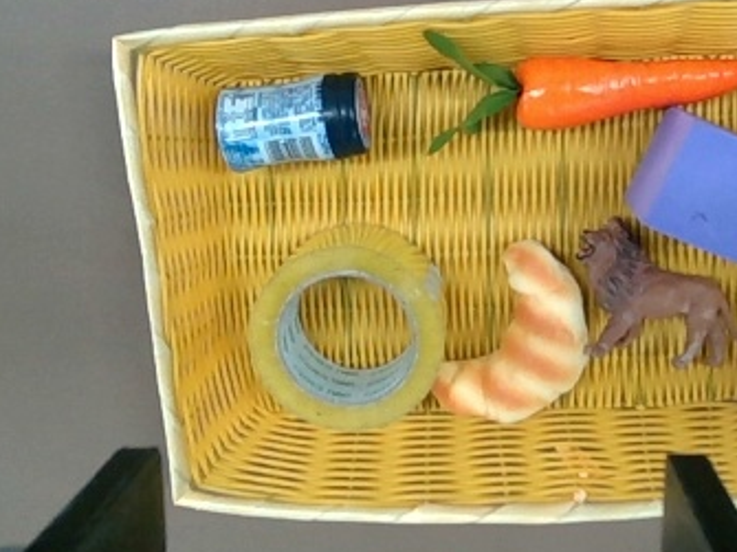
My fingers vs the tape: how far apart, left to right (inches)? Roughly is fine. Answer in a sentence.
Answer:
The side-to-side move that centers the gripper on the tape is 3in left.
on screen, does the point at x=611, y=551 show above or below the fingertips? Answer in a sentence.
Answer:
The point at x=611, y=551 appears below the fingertips in the 2D image.
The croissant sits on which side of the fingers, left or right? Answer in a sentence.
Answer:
Relative to the gripper, the croissant is on the right.
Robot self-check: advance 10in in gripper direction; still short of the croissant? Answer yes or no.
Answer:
Yes
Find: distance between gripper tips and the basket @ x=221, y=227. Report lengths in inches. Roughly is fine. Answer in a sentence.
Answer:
The gap between the jaw tips and the basket is about 15in.
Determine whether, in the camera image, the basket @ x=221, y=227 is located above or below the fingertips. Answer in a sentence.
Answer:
In the camera image, the basket @ x=221, y=227 is above the fingertips.
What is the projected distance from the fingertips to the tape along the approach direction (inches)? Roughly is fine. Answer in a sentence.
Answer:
Counting only the direction the gripper points, the tape is ahead of the jaw tips by 13in.
